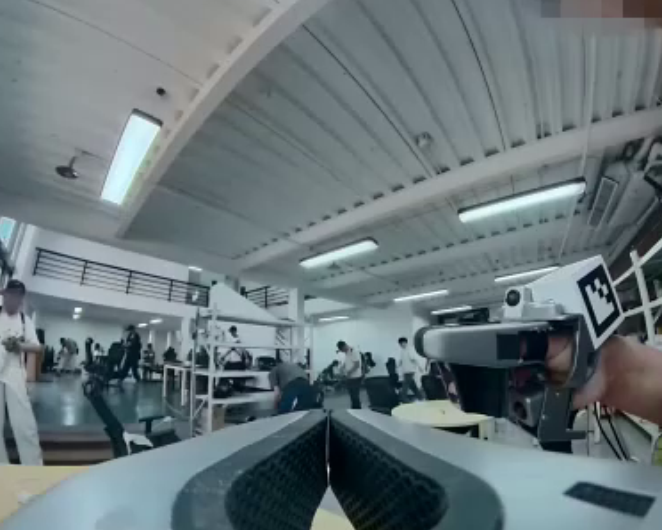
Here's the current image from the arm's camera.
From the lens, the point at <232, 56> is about 1.26 m away.
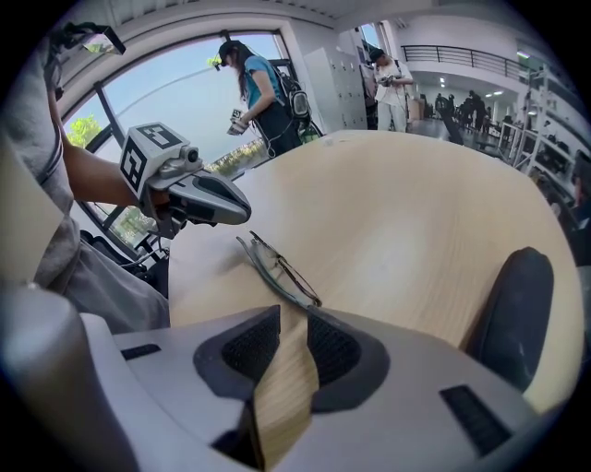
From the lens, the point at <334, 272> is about 0.16 m away.
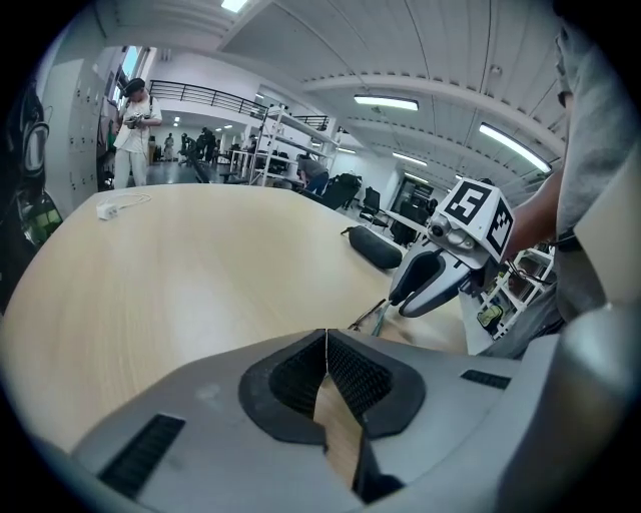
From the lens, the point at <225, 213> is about 0.34 m away.
